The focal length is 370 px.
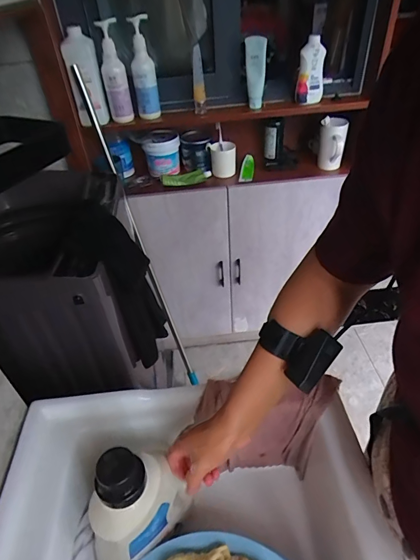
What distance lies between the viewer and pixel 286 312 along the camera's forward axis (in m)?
0.454

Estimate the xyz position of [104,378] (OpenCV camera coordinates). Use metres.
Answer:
(-0.274, 0.255, 0.953)

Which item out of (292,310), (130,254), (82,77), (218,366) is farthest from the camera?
(218,366)

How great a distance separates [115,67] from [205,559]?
1.141 metres

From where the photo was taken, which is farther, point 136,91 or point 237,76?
point 237,76

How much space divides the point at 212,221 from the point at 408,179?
102.6 centimetres

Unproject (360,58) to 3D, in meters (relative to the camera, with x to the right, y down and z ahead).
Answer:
(0.441, -0.649, 1.081)

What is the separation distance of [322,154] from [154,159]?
0.561 metres

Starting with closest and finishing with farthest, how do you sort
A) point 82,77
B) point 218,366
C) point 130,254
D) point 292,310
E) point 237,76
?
1. point 292,310
2. point 130,254
3. point 82,77
4. point 237,76
5. point 218,366

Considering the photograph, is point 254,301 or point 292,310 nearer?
point 292,310

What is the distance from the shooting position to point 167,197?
118.8 centimetres

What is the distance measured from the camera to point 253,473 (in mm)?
666

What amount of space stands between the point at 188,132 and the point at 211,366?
95.9 cm

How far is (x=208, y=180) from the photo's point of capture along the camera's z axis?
4.043 ft

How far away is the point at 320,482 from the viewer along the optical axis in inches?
23.22

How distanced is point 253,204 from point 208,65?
1.405 feet

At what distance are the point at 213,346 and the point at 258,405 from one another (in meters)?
1.226

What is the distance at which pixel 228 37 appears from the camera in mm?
1084

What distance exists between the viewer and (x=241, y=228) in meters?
1.282

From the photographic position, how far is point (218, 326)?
1559mm

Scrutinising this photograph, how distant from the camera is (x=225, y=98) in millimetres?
1190

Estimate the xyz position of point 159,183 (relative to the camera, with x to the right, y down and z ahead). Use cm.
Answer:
(-16.3, -31.3, 119.7)

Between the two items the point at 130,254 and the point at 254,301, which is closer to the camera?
the point at 130,254
